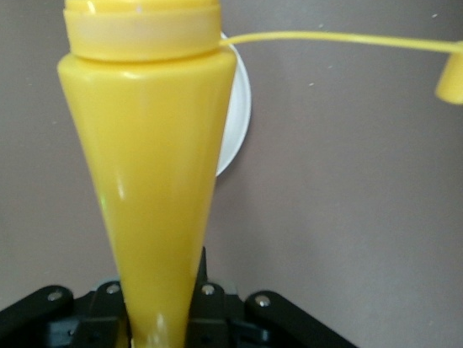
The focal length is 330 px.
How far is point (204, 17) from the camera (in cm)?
18.5
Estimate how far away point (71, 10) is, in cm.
7.0
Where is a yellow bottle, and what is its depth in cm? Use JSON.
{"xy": [146, 74], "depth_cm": 6.5}
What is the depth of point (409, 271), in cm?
31.5
